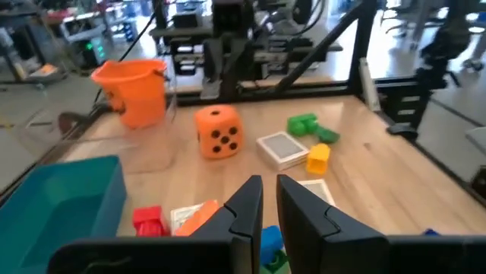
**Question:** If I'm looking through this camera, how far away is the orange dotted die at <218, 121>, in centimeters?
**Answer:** 44.3 cm from the camera.

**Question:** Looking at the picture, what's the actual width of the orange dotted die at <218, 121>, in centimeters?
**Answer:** Maybe 8.3 cm.

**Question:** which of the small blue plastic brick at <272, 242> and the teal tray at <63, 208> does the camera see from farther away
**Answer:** The teal tray is deeper.

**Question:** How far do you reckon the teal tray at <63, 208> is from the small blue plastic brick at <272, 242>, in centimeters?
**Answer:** Around 33.8 cm.

